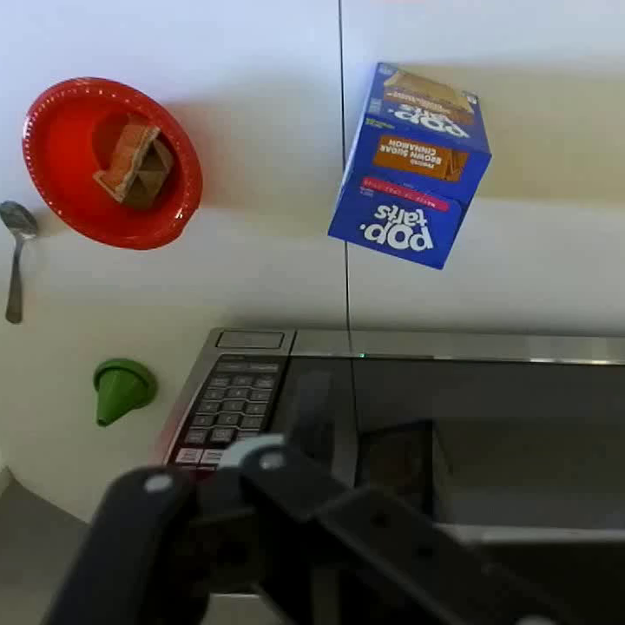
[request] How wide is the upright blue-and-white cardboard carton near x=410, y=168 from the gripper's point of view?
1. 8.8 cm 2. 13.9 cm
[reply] 1.
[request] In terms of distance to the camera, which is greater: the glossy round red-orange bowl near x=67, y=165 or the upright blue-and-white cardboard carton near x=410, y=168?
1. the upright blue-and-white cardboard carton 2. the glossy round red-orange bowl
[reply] 2.
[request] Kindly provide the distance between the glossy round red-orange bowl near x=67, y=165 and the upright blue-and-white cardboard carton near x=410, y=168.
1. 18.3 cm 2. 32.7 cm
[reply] 2.
